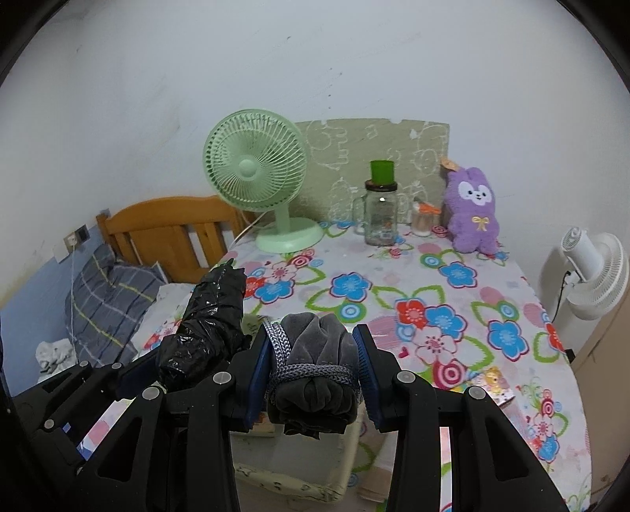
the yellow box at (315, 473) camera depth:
17.5cm
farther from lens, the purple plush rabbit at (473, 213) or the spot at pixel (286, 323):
The purple plush rabbit at (473, 213)
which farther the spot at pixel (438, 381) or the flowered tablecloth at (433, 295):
The flowered tablecloth at (433, 295)
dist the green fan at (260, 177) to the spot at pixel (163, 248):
69.1cm
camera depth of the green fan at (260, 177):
42.2cm
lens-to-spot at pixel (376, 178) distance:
46.7cm
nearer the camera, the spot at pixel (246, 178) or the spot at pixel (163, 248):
The spot at pixel (246, 178)
